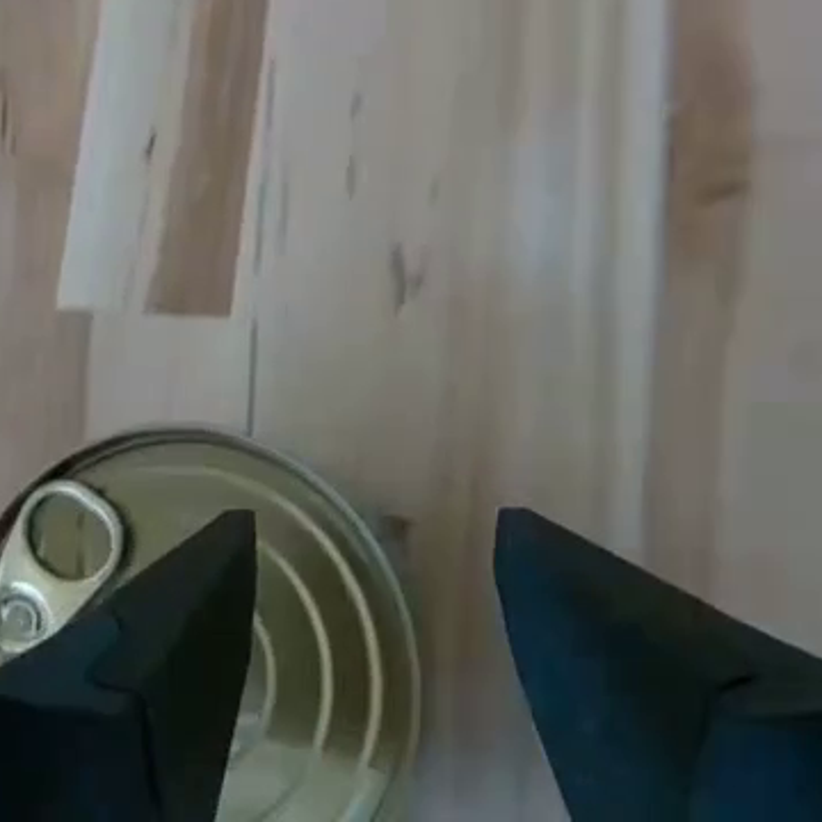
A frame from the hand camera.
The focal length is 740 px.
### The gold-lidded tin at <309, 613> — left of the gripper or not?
yes

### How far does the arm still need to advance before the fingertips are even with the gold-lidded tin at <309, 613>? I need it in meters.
0.014 m

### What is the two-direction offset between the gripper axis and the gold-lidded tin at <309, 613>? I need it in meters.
0.012 m to the left; 0.021 m down

